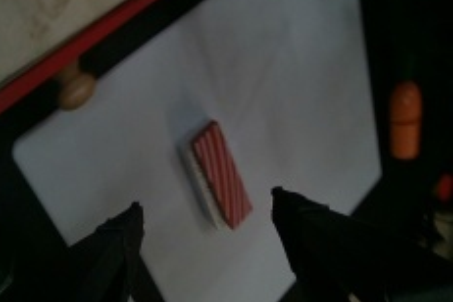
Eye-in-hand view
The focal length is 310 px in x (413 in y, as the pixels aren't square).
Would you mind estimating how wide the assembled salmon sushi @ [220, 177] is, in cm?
3.6 cm
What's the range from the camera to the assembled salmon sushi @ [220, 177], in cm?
27.5 cm
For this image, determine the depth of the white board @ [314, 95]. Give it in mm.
348 mm
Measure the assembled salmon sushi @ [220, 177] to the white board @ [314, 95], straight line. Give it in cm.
15.1 cm
